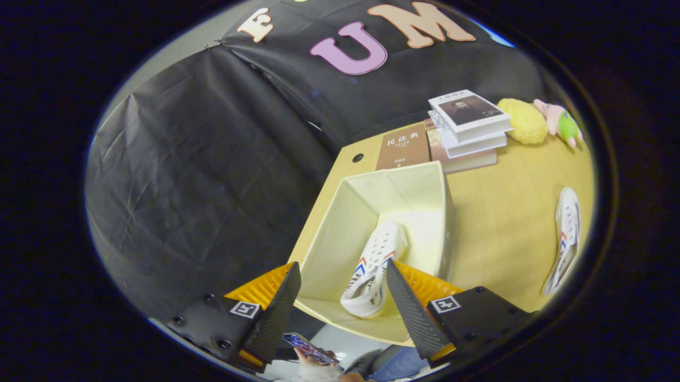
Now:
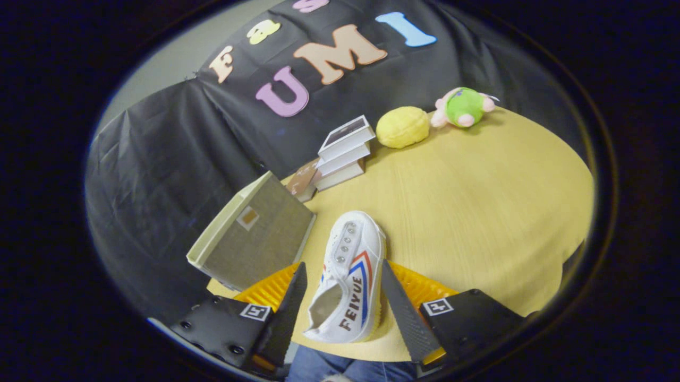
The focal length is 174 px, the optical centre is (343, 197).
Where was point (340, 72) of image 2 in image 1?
[429, 40]
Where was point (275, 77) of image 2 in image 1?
[340, 32]
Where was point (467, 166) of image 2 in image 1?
out of view
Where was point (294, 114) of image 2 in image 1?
[364, 73]
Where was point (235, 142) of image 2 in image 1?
[284, 102]
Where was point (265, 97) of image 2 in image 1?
[325, 53]
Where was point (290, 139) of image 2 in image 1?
[360, 99]
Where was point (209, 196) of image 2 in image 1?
[260, 169]
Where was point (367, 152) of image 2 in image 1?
[504, 143]
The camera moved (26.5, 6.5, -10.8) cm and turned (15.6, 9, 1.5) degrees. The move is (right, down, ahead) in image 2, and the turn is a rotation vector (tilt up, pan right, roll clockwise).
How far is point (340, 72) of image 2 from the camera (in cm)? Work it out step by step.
In image 1: (429, 40)
Lens distortion: too large to triangulate
Estimated depth ≈ 64.3 cm
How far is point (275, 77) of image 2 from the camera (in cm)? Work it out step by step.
In image 1: (340, 32)
Lens distortion: too large to triangulate
Estimated depth ≈ 69.4 cm
